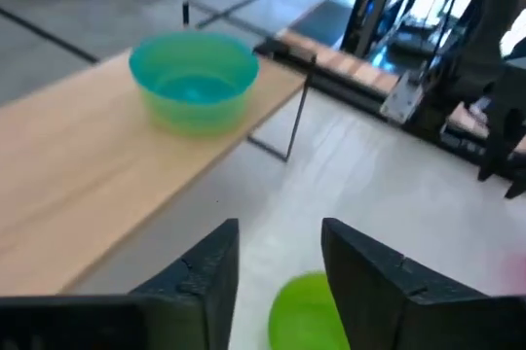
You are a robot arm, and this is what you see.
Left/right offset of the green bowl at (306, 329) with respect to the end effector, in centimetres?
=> 4.9 cm right.
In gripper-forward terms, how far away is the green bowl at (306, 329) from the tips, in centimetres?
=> 17.4 cm.
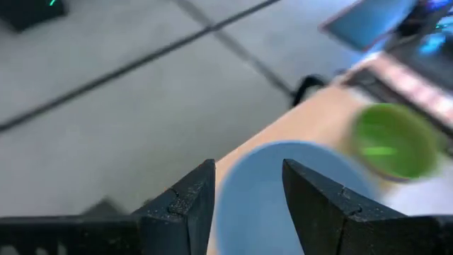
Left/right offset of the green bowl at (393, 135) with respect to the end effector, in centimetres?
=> 25.1 cm right.
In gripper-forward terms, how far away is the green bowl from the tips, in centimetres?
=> 23.9 cm.
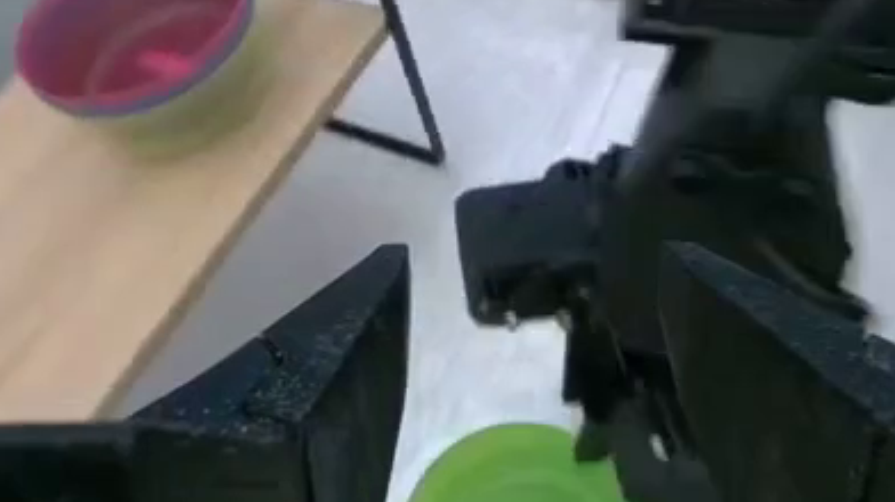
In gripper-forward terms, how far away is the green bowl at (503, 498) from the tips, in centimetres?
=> 21.0 cm.
